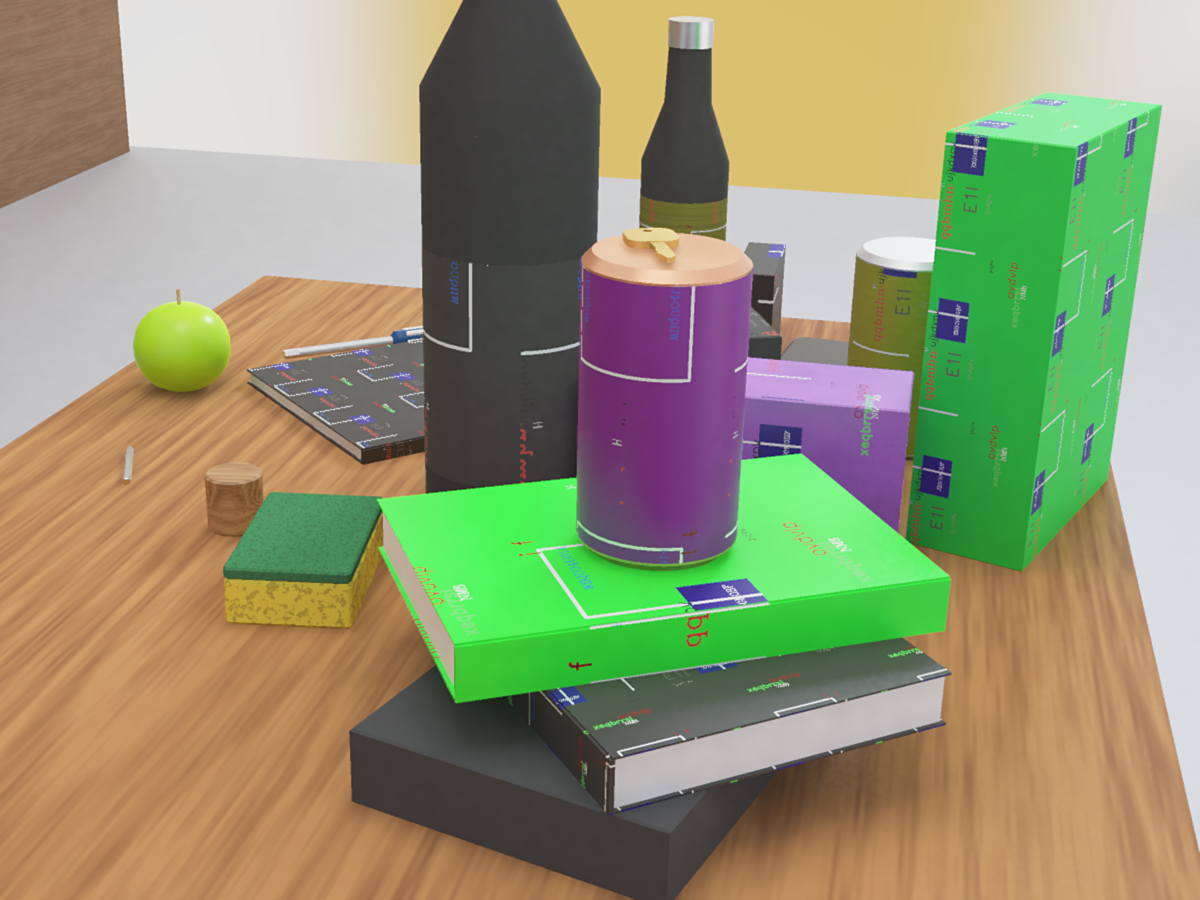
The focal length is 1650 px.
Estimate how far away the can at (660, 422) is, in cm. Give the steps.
Real size ≈ 12.2 cm
Edges: (655, 570), (667, 263)
Apparent size = √((667 - 655)² + (570 - 263)²) = 307 px
Distance from the camera = focal length × real size / apparent size = 1650 × 12.2 / 307 = 65.6 cm
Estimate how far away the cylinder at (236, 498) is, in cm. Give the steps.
Real size ≈ 2.9 cm
Edges: (206, 501), (263, 497)
Apparent size = √((263 - 206)² + (501 - 497)²) = 57 px
Distance from the camera = focal length × real size / apparent size = 1650 × 2.9 / 57 = 83.9 cm
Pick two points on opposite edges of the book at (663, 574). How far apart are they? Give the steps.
Real size ≈ 20.9 cm
Edges: (405, 602), (914, 547)
Apparent size = √((914 - 405)² + (602 - 547)²) = 512 px
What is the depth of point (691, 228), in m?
1.102
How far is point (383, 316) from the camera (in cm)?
123.5
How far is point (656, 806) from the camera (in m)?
0.579
